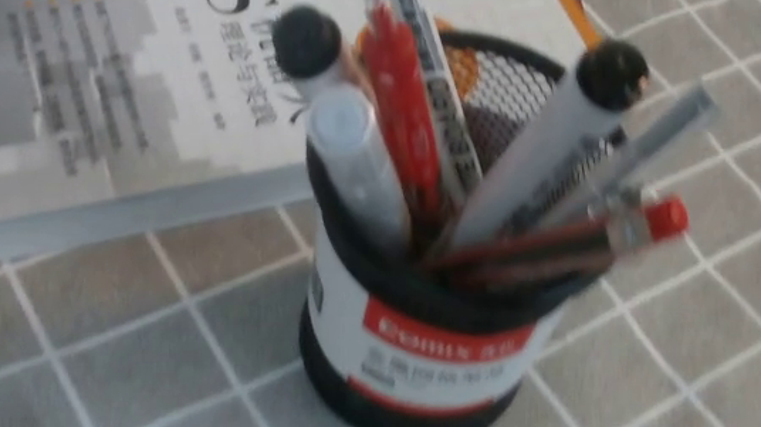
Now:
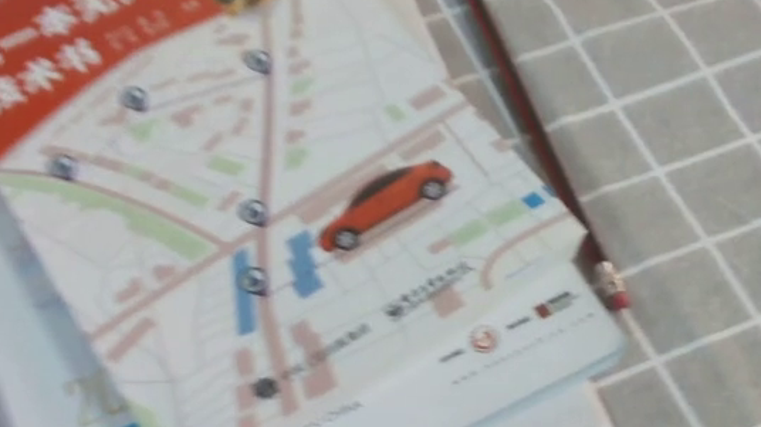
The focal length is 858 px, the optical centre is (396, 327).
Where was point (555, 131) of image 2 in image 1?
out of view
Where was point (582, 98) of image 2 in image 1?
out of view
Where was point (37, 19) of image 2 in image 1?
out of view
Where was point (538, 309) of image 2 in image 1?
out of view
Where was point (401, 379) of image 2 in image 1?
out of view
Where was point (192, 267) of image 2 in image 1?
out of view
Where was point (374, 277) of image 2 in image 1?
out of view
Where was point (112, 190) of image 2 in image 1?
out of view
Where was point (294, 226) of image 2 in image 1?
out of view
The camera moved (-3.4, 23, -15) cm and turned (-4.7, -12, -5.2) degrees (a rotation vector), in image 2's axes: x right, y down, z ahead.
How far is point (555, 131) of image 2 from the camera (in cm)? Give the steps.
Same point in image 1: out of view, so can't triangulate
Depth by eye: about 38.2 cm
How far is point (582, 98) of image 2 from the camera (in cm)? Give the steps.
Same point in image 1: out of view, so can't triangulate
Depth by eye: about 39.0 cm
